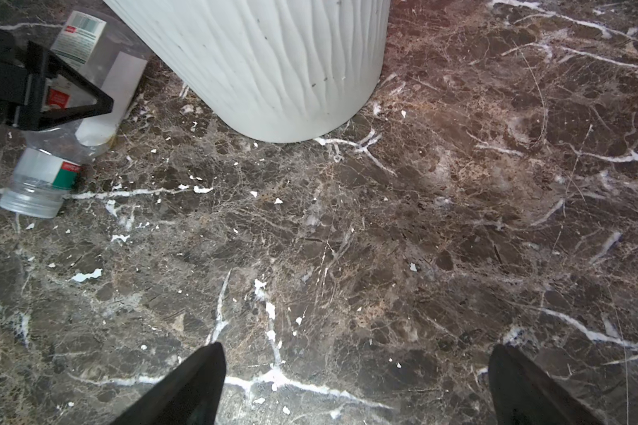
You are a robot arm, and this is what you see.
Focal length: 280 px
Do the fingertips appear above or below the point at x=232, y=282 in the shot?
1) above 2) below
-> 2
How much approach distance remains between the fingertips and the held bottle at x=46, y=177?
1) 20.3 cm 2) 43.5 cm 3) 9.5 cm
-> 1
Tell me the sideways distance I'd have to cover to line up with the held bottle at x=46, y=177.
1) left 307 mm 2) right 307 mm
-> 1
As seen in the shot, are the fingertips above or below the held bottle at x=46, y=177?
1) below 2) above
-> 1
